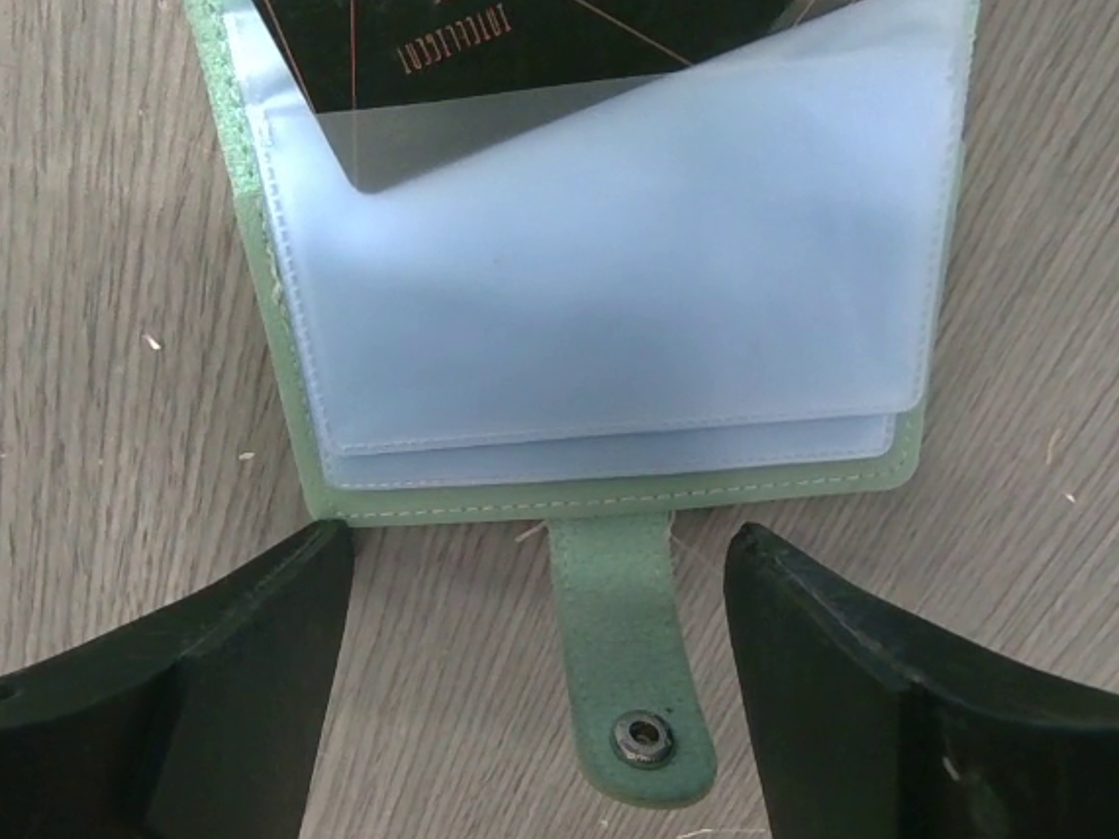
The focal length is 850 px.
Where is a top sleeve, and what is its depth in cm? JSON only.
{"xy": [610, 291], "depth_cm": 12.2}
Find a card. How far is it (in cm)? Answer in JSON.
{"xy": [590, 34], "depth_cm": 10.5}
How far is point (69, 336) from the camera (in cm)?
13.0
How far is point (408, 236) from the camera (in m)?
0.117
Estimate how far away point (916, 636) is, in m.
0.091
